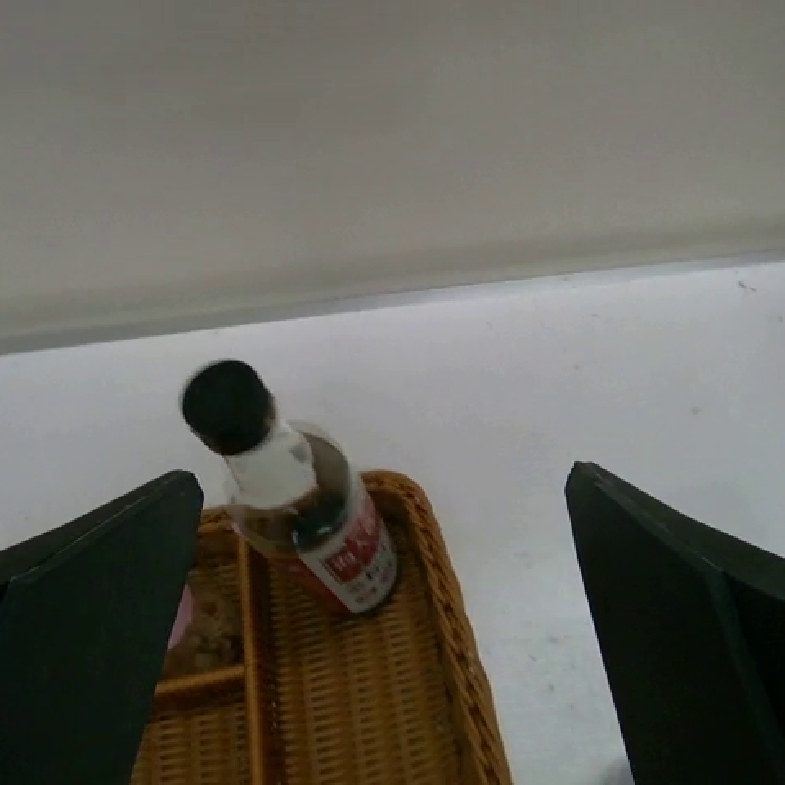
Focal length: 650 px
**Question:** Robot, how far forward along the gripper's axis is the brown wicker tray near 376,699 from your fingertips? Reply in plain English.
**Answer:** The approach-axis offset between the TCP and the brown wicker tray near 376,699 is 0.034 meters.

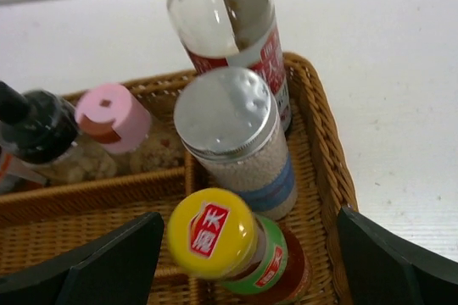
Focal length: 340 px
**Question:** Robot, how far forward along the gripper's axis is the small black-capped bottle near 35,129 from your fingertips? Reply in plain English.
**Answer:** The approach-axis offset between the TCP and the small black-capped bottle near 35,129 is 0.110 meters.

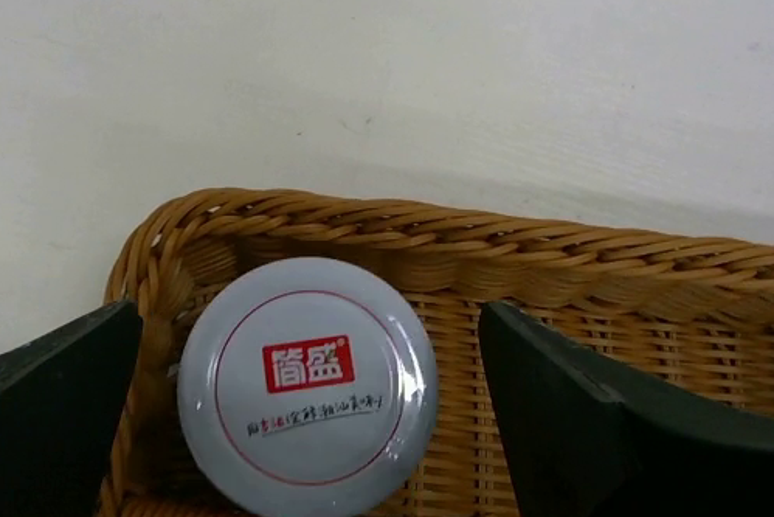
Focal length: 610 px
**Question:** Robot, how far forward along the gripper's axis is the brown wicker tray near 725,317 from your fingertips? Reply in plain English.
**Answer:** The approach-axis offset between the TCP and the brown wicker tray near 725,317 is 0.046 meters.

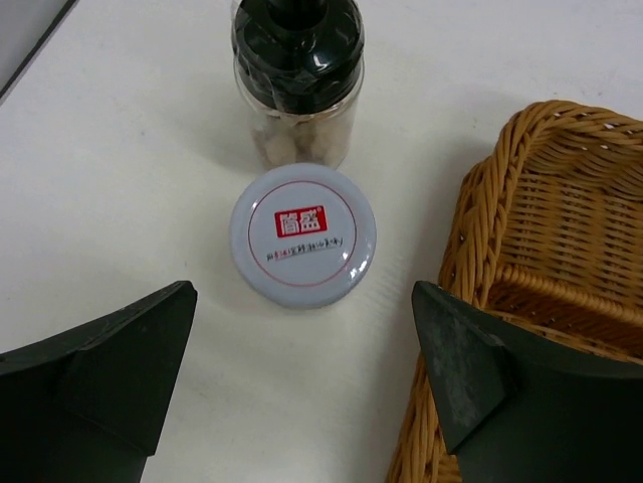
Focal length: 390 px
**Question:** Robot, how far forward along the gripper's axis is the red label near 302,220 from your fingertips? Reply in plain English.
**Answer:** The approach-axis offset between the TCP and the red label near 302,220 is 0.027 meters.

